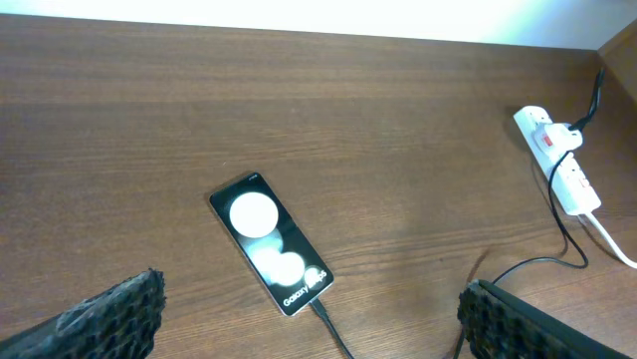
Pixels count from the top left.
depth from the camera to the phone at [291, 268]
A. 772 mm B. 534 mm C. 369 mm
C
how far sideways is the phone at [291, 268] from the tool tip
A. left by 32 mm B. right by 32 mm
A
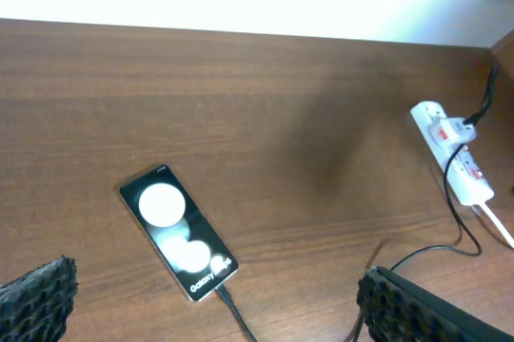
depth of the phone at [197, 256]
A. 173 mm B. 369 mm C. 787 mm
B
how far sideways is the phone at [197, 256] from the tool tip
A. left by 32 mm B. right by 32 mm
A
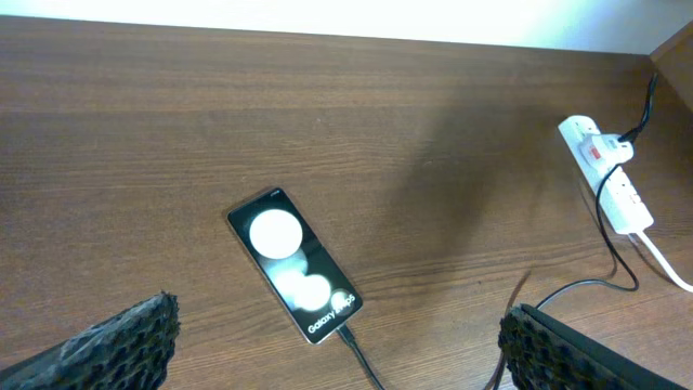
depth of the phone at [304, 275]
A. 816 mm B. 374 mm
B
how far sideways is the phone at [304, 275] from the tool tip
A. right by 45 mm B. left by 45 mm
B
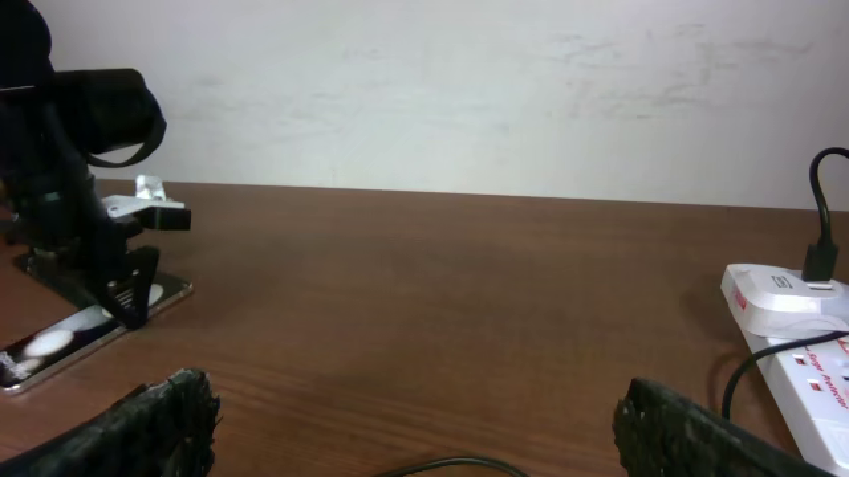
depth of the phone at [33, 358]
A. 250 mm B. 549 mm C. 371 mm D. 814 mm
C
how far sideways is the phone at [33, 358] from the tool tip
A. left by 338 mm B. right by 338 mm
A
